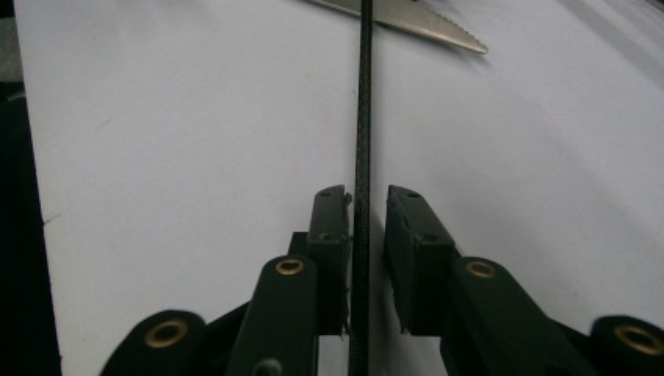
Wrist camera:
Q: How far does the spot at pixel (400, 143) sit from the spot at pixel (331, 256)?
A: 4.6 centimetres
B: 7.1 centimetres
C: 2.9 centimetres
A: B: 7.1 centimetres
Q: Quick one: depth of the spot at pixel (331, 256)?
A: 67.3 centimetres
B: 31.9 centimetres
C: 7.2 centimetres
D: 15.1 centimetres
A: C: 7.2 centimetres
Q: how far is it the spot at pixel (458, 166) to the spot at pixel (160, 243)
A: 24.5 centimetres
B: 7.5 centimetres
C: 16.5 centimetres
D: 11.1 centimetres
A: D: 11.1 centimetres
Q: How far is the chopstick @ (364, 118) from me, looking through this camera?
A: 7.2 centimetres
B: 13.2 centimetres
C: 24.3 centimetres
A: B: 13.2 centimetres
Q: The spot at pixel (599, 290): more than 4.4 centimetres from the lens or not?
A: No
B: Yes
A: B: Yes
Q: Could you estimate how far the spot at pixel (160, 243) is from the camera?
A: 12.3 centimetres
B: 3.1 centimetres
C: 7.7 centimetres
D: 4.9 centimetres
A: A: 12.3 centimetres
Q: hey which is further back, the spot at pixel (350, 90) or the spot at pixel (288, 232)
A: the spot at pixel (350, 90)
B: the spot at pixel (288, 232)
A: A: the spot at pixel (350, 90)
